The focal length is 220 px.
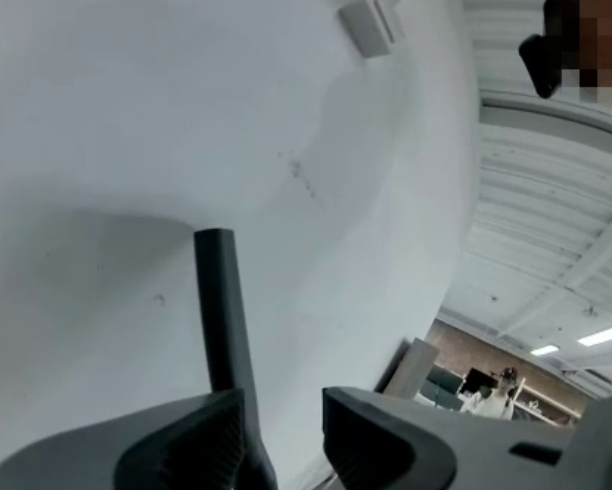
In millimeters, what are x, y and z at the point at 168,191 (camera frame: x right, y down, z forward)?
(-111, -48, 165)

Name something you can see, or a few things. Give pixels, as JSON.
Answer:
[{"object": "nozzle", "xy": [220, 331]}]

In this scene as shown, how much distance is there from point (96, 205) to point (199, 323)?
14.7cm

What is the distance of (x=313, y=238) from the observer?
1.019ft

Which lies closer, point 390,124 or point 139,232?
point 139,232

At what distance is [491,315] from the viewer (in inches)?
166.15

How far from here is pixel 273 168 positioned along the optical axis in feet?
0.78

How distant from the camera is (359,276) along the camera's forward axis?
0.44m

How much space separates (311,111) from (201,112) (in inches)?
5.37

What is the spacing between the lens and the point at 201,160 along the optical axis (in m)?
0.18

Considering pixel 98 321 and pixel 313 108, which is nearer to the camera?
pixel 98 321

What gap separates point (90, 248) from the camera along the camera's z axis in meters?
0.13

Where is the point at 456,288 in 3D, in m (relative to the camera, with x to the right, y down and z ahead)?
(3.192, 0.813, 4.211)

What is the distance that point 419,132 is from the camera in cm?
50.2

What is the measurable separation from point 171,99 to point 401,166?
0.45 m

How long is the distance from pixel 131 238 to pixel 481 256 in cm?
365.9

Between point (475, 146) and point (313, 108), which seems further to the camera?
point (475, 146)

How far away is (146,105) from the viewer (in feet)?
0.45
